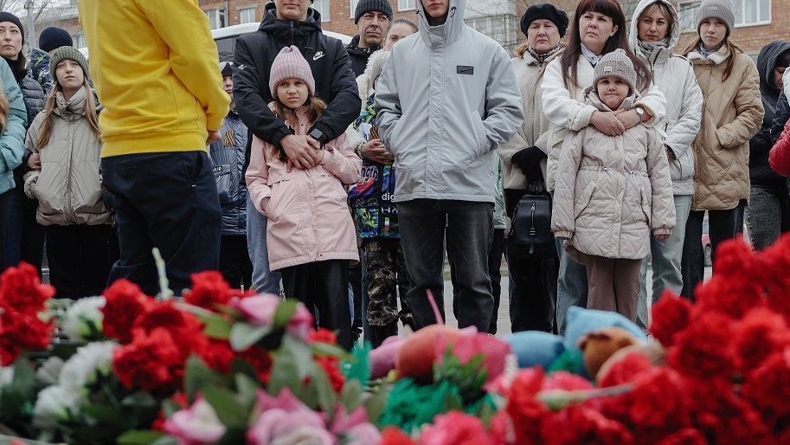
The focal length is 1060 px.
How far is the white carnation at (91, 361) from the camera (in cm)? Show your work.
Edges: (58, 378), (116, 346)
True size: about 10.4 cm
Size in pixels = sqrt((116 - 58)^2 + (378 - 346)^2) = 66 px
Distance from the camera = focal length * true size / size in pixels = 1060 * 10.4 / 66 = 167.0 cm
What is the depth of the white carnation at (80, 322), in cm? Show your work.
Edges: (83, 298), (83, 343)
True size: about 8.0 cm
Size in pixels = 343 - 298 = 45 px
Distance from the camera = focal length * true size / size in pixels = 1060 * 8.0 / 45 = 188.4 cm
